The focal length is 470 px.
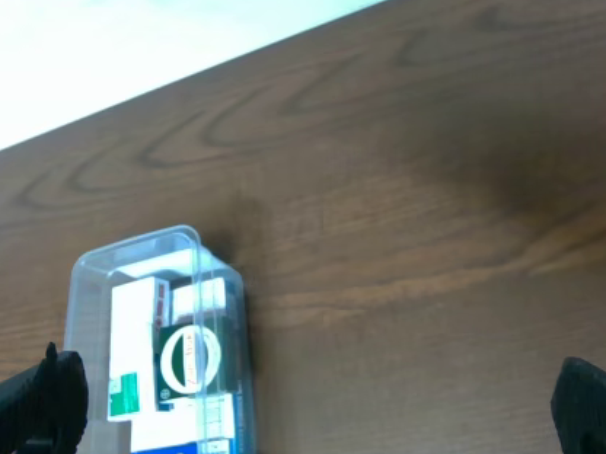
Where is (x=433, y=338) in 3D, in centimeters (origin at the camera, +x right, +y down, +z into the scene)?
(10.9, 9.3, 39.2)

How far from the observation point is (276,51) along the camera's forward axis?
1.888 feet

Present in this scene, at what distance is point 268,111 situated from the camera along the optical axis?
21.47 inches

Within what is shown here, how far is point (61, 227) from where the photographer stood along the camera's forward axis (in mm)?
604

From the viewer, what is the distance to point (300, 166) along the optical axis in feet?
1.646

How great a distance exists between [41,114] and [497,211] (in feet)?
1.953

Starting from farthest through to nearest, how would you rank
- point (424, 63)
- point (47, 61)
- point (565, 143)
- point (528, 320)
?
point (47, 61) > point (424, 63) > point (565, 143) > point (528, 320)

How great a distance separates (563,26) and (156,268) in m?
0.457

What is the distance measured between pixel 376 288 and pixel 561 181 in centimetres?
18.5

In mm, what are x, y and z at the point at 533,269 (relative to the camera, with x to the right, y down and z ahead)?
(189, 35, 380)

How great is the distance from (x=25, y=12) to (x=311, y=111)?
32.0 cm

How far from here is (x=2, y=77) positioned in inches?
22.94

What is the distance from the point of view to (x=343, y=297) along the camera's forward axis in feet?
1.422

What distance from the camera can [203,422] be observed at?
15.76 inches

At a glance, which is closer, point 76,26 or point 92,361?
point 92,361

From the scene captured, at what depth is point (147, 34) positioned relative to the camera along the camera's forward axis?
548mm

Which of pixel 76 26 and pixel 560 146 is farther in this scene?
pixel 76 26

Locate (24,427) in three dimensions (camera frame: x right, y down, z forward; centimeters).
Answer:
(-4.5, 3.2, 7.8)

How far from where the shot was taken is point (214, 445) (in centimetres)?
39.5

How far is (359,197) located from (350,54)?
7.07 inches

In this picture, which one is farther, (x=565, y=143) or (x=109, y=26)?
(x=109, y=26)

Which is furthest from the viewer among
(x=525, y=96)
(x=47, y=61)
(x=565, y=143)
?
(x=47, y=61)

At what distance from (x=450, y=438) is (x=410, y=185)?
0.221 meters
